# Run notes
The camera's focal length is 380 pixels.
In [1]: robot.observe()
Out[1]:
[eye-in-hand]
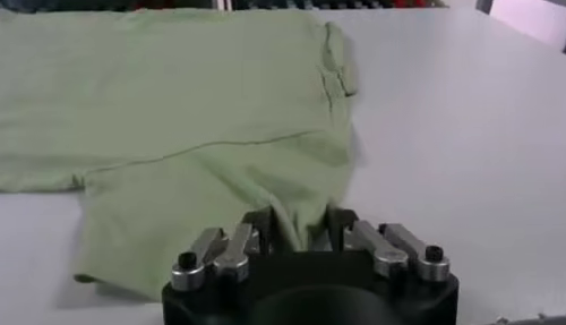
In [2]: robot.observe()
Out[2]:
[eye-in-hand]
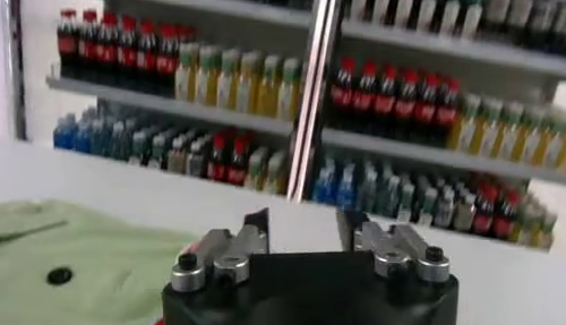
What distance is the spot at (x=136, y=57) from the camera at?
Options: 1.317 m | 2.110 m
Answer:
1.317 m
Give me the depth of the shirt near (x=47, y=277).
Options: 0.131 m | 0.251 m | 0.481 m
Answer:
0.251 m
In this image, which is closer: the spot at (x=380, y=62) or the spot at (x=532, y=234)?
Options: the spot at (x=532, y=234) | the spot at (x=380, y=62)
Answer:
the spot at (x=532, y=234)
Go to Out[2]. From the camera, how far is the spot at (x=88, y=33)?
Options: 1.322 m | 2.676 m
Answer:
1.322 m
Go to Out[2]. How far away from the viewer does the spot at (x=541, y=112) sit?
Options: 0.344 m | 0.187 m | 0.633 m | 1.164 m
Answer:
1.164 m
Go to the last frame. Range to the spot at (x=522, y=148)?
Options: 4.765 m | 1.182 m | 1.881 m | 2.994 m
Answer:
1.182 m
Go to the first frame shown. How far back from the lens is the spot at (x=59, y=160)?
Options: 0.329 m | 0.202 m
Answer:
0.329 m
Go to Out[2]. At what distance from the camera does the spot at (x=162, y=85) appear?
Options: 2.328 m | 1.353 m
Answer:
1.353 m
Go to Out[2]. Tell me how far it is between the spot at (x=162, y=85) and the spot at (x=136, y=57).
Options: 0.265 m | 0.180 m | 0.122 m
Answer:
0.122 m
